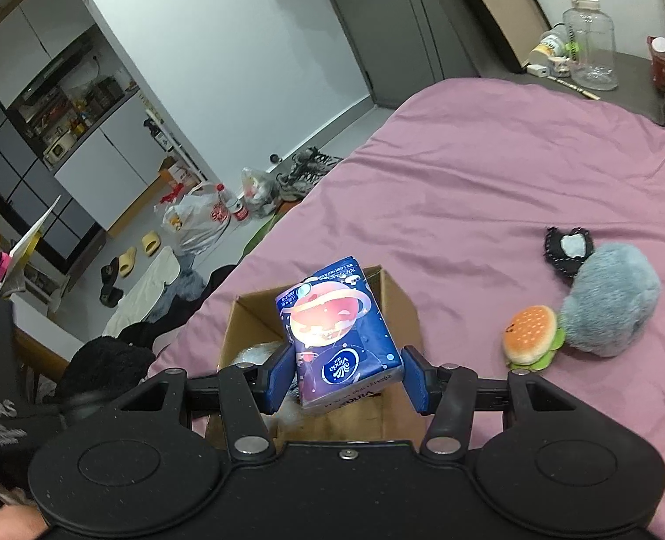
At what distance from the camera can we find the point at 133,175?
2003 mm

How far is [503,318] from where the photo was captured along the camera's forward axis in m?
0.268

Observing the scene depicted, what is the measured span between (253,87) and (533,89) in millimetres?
1118

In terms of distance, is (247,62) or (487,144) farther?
(247,62)

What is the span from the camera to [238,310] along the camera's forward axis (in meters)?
0.304

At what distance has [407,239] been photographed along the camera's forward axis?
369 mm

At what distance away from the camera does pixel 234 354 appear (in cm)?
28.4

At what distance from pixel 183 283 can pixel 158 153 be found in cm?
135.2

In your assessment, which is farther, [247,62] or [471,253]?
[247,62]

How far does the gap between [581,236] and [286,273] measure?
13.85 inches

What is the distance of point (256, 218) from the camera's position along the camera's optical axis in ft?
4.442

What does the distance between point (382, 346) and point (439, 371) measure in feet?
0.110

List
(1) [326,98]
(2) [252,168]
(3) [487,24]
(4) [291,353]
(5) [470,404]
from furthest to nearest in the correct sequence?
(1) [326,98], (2) [252,168], (3) [487,24], (4) [291,353], (5) [470,404]

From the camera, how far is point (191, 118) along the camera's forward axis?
1.105m

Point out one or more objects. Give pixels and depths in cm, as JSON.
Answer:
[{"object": "burger plush", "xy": [532, 334], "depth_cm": 21.5}, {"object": "grey-blue furry plush", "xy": [611, 307], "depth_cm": 16.4}, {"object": "blue tissue pack", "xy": [339, 329], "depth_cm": 13.8}]

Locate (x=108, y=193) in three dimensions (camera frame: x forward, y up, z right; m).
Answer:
(1.932, 0.551, -1.640)

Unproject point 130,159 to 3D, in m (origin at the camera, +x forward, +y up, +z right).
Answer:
(1.930, 0.790, -1.461)

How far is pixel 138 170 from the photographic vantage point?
201.1 centimetres
